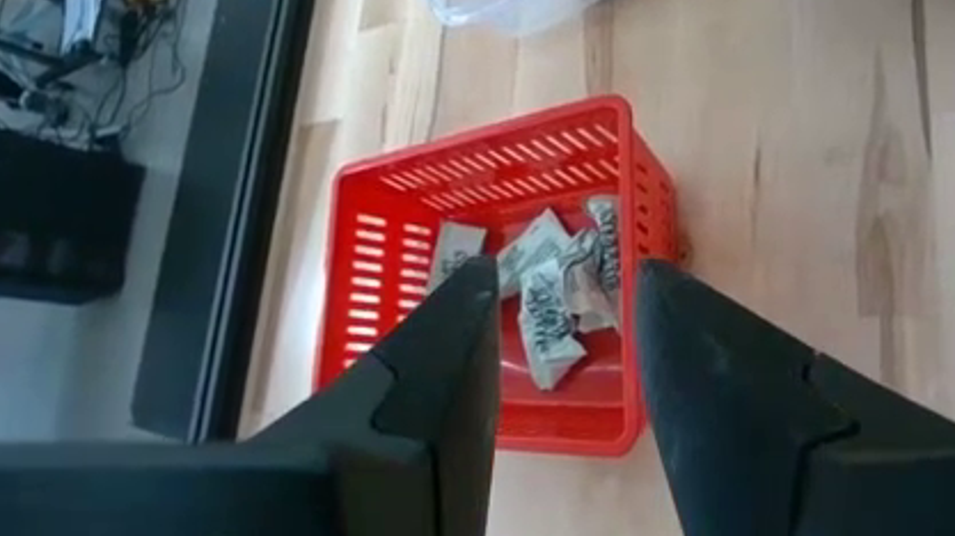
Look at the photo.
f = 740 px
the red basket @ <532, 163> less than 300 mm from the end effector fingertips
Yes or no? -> yes
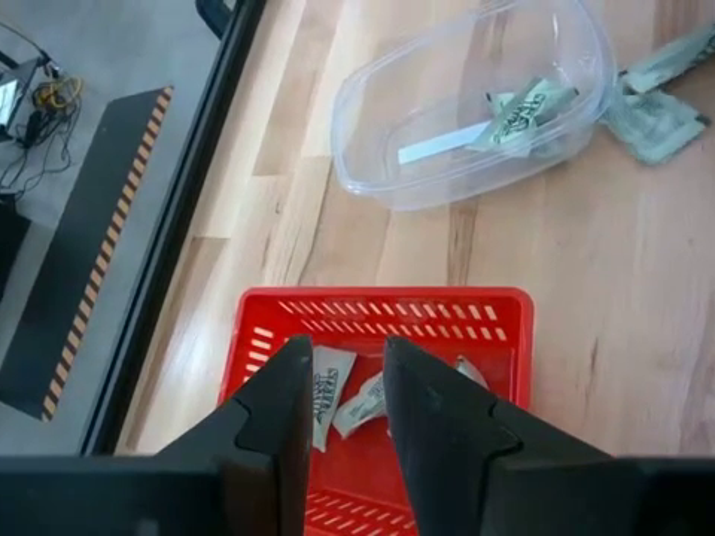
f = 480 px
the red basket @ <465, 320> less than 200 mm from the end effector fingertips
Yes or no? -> yes
